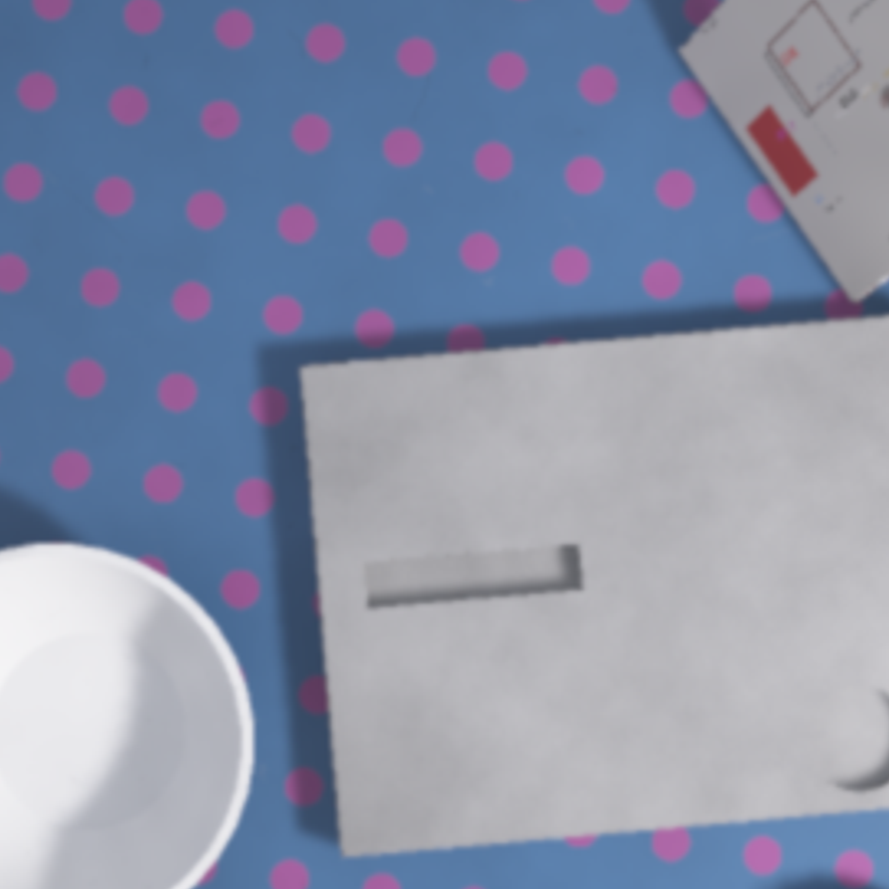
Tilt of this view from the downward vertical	7 deg
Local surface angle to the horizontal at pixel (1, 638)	40 deg
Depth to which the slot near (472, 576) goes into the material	5 millimetres
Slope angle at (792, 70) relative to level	54 deg
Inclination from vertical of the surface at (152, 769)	90 deg
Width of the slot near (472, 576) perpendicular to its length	14 millimetres
